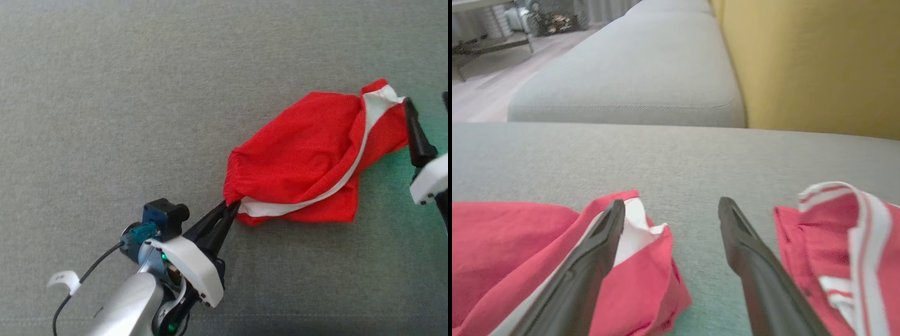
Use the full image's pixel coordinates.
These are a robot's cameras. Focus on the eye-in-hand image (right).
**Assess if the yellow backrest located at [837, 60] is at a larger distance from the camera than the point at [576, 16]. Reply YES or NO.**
NO

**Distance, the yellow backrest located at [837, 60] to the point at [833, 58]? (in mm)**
approximately 6 millimeters

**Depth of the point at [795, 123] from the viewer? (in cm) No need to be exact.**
approximately 43 centimeters

